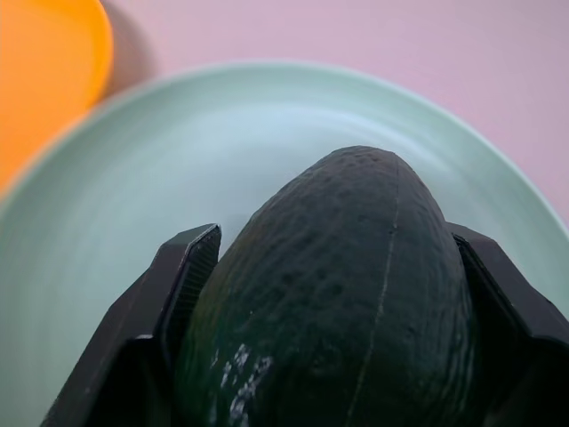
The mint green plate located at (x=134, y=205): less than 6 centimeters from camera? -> No
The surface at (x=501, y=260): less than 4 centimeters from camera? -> No
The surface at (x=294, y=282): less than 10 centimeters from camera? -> Yes
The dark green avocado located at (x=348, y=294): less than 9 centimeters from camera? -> Yes
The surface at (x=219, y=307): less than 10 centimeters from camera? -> Yes
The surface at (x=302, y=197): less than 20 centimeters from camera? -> Yes
